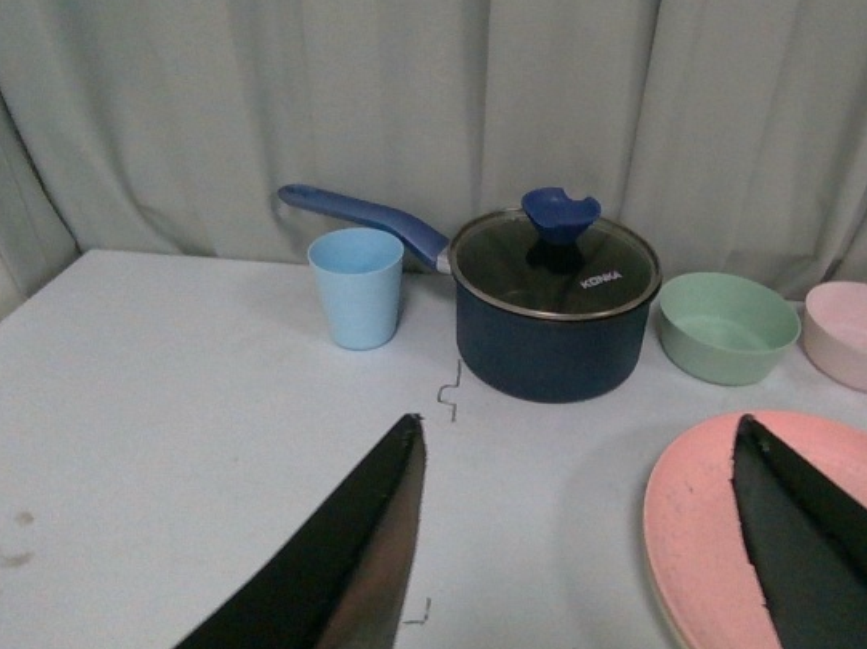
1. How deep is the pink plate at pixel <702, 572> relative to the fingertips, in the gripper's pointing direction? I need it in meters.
Approx. 0.160 m.
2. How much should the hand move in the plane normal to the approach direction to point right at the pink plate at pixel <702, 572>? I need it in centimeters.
Right 10.5 cm and down 26.2 cm.
